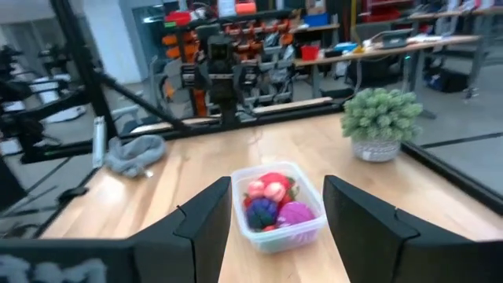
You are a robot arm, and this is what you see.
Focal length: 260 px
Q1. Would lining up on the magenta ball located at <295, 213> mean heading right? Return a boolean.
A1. True

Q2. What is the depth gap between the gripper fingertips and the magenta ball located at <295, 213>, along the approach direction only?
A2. About 20 cm, forward only.

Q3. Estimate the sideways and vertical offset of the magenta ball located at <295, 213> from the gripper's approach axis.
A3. It's 5 cm to the right and 16 cm down in the gripper's frame.

